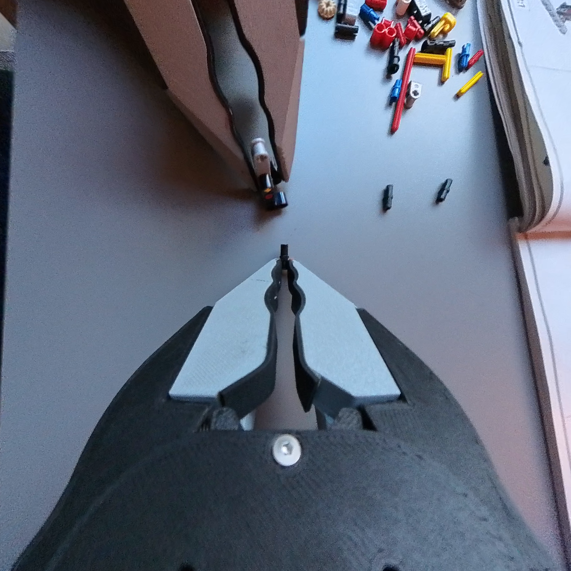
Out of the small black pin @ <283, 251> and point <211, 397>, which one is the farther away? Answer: small black pin @ <283, 251>
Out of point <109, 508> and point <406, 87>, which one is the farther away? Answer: point <406, 87>
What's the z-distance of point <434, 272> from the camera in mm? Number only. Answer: 167
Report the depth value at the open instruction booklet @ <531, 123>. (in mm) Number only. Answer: 161
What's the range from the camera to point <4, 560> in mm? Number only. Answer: 132
